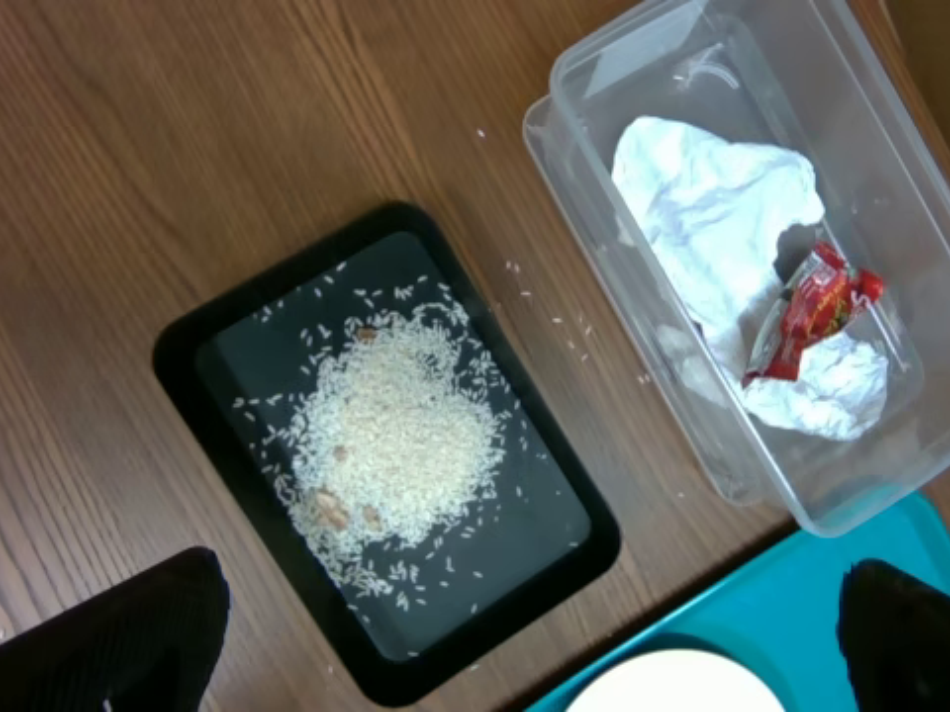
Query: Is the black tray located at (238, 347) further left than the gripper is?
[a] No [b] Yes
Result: b
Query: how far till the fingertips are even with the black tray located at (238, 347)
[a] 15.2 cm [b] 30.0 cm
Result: b
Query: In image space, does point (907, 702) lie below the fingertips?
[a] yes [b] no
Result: a
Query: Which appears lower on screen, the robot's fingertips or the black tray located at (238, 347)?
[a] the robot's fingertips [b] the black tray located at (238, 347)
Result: a
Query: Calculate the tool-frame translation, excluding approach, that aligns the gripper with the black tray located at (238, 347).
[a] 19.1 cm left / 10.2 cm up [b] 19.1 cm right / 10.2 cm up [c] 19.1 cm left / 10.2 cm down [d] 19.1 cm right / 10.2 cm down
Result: c
